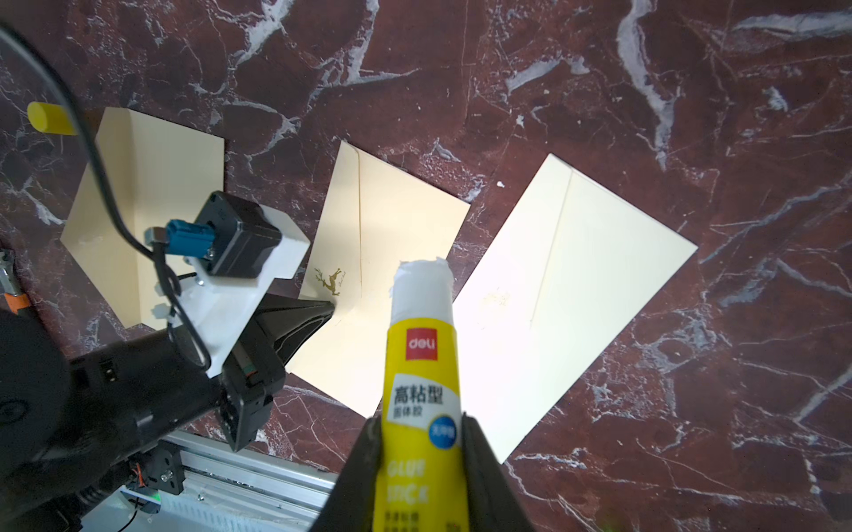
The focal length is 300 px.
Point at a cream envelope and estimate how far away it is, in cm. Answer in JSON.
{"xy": [388, 220], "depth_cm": 24.3}
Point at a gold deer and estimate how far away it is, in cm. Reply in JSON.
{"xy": [329, 285], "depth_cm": 27.2}
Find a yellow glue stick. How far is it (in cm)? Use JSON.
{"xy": [421, 483], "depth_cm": 7.0}
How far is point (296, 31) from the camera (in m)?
0.226
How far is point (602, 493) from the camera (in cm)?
25.6
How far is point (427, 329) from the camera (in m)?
0.097
